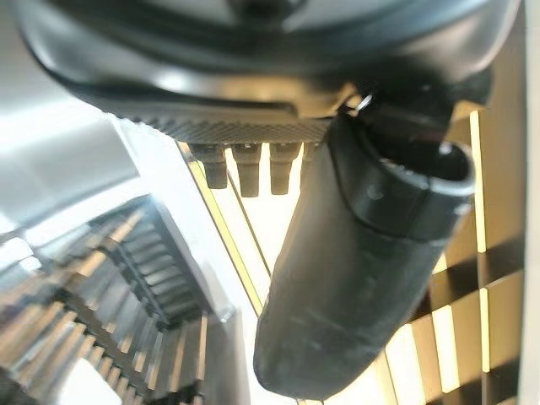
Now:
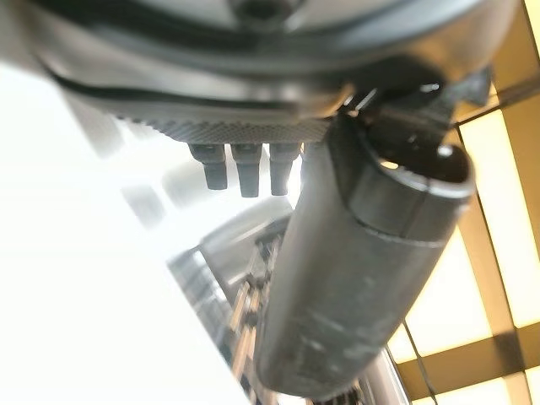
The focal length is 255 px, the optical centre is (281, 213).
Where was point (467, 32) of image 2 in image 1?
on the gripper
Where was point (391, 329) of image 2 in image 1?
on the gripper
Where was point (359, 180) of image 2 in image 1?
on the gripper
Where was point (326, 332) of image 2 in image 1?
on the gripper
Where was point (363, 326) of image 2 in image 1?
on the gripper
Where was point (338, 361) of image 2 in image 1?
on the gripper
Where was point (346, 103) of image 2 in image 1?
on the gripper
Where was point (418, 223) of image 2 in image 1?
on the gripper
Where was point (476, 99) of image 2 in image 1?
on the gripper
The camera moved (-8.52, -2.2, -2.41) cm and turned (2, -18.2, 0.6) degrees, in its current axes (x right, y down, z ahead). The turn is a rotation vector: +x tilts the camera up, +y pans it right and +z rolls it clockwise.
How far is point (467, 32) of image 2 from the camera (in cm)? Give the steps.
Match in image 1: it moves with the camera, so can't triangulate
Estimated depth ≈ 4.3 cm
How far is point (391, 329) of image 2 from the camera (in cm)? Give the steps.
Match in image 1: it moves with the camera, so can't triangulate
Estimated depth ≈ 6.4 cm
